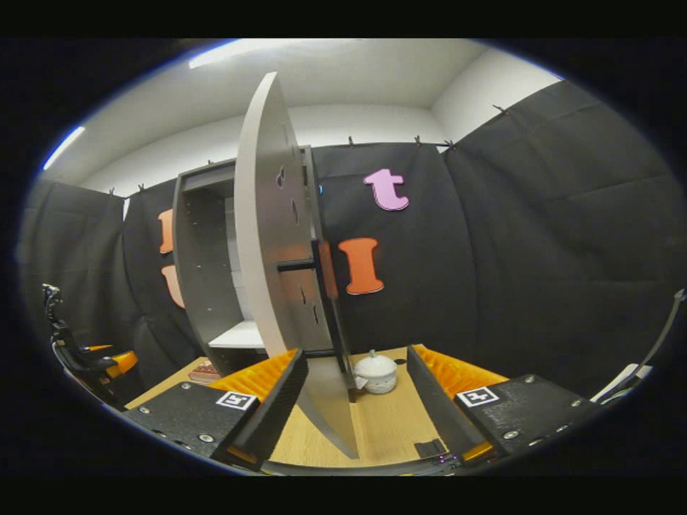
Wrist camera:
Work out which of pixel (x=532, y=191) and the white lidded pot at (x=376, y=373) is closer to the camera.
Answer: white lidded pot at (x=376, y=373)
Work out which of pixel (x=484, y=341) and pixel (x=526, y=308) is closer to the camera.
Answer: pixel (x=526, y=308)
Work out which of pixel (x=210, y=155) and pixel (x=418, y=152) is closer to the camera.
Answer: pixel (x=418, y=152)
